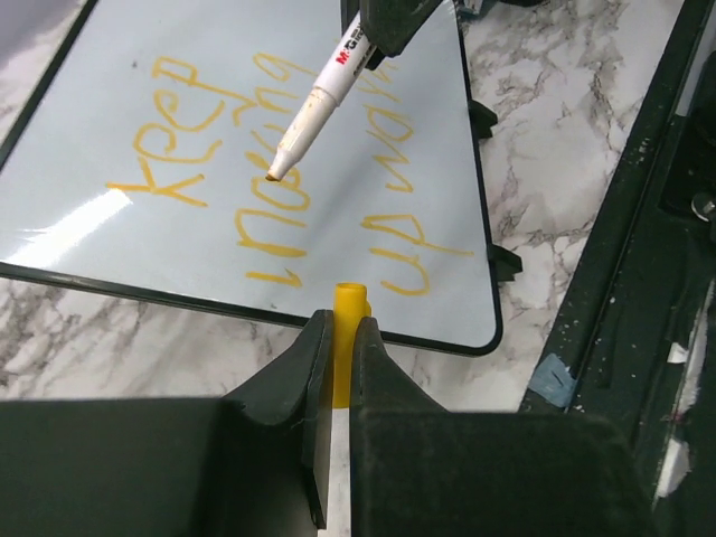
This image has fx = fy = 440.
point (636, 270) range from camera ... 13.4 in
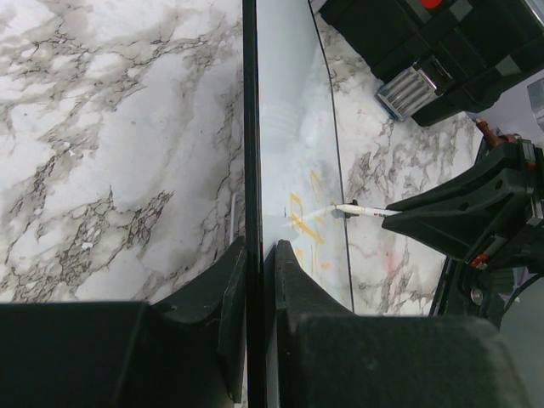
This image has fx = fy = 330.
point (103, 65) range from camera ... 13.1 in
